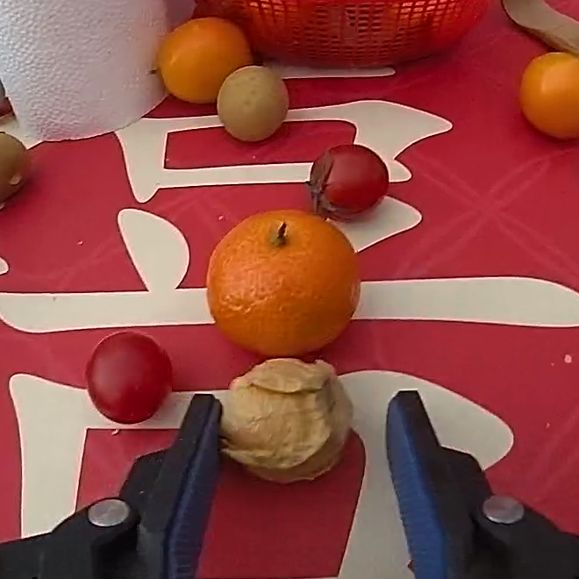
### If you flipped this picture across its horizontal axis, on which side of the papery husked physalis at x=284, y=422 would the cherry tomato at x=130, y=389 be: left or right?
Left.

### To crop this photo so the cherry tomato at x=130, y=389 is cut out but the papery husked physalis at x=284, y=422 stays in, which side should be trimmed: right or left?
Left.

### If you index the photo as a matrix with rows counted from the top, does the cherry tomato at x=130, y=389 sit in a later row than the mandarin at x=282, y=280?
Yes.

